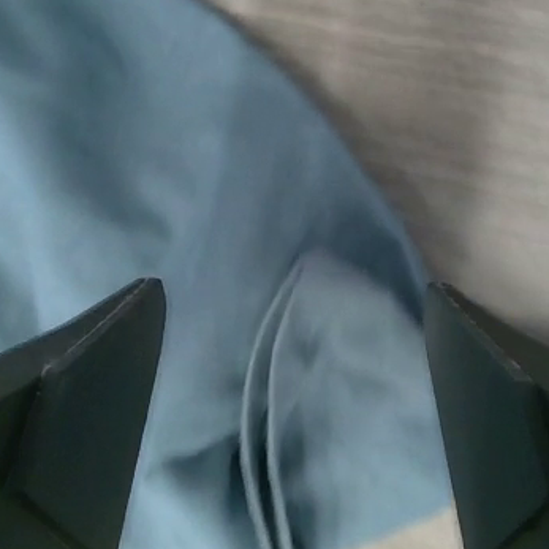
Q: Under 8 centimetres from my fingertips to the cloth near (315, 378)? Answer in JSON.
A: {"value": true}
